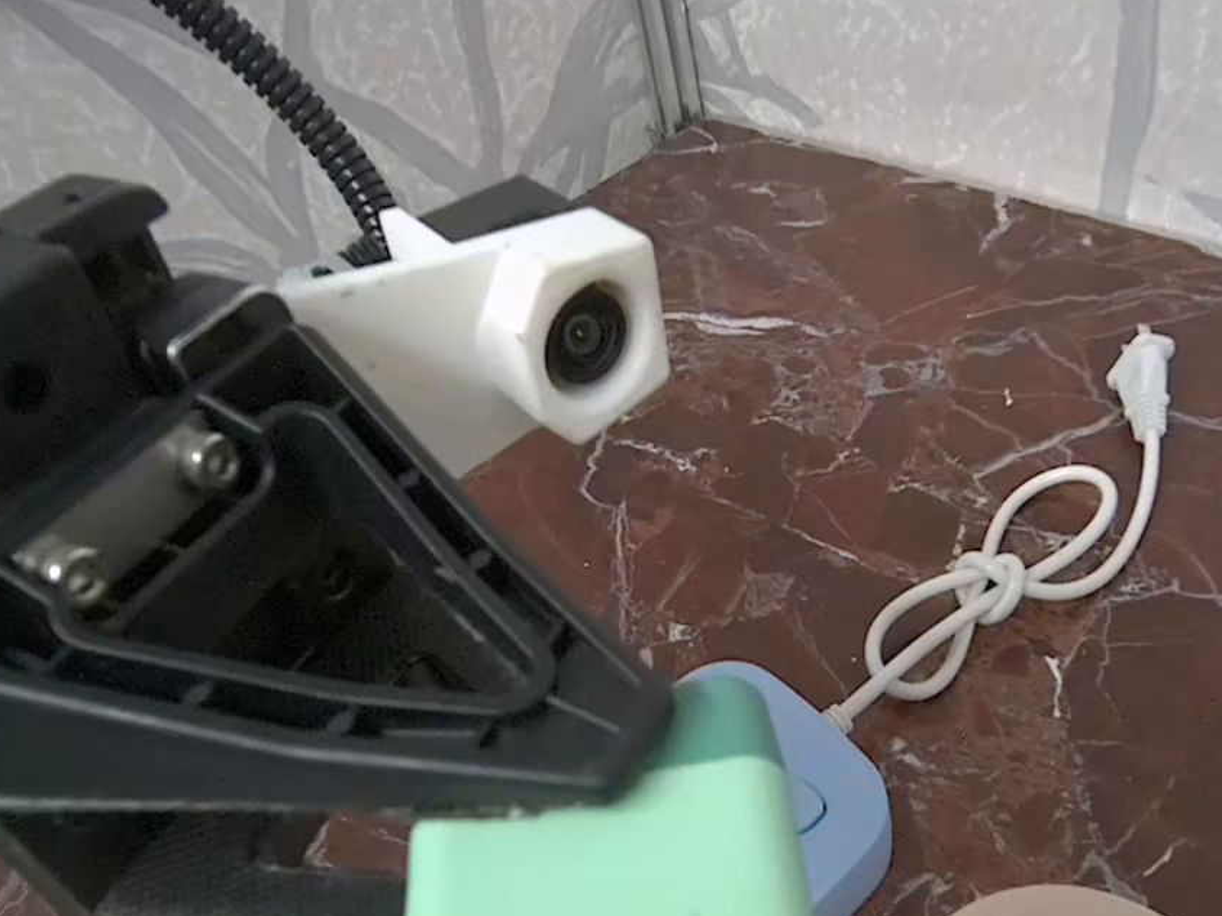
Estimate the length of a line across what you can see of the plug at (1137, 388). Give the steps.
Physical size ~ 4.9 cm
Opposite edges: (1133, 437), (1144, 324)
Apparent size = sqrt((1144 - 1133)**2 + (437 - 324)**2) = 114 px
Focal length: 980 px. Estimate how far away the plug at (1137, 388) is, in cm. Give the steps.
Distance from the camera = focal length * physical size / apparent size = 980 * 4.9 / 114 = 42.1 cm
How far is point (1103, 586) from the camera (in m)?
0.393
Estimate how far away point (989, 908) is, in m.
0.290
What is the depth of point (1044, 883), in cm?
32.2
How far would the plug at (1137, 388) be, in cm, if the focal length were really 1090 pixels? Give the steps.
Distance from the camera = focal length * physical size / apparent size = 1090 * 4.9 / 114 = 46.9 cm
